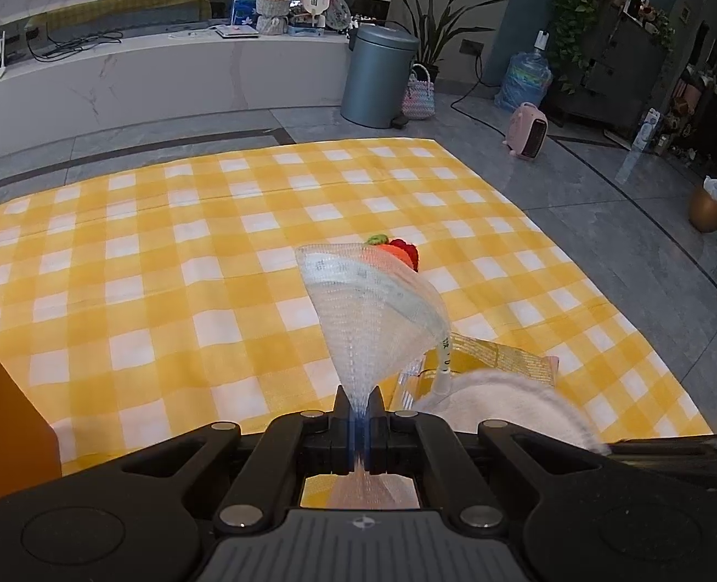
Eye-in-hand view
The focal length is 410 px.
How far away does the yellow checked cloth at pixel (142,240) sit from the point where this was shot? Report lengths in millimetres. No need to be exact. approx. 307 mm
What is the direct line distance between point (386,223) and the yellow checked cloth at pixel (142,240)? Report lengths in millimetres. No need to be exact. approx. 220 mm
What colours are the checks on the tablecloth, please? Yellow and white
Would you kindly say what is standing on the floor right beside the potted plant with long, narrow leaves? A cylindrical bin is standing next to the plant.
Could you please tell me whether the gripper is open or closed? The gripper is closed, pinching some white mesh material between its jaws.
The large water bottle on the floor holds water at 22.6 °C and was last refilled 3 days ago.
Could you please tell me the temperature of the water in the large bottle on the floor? 22.6 °C
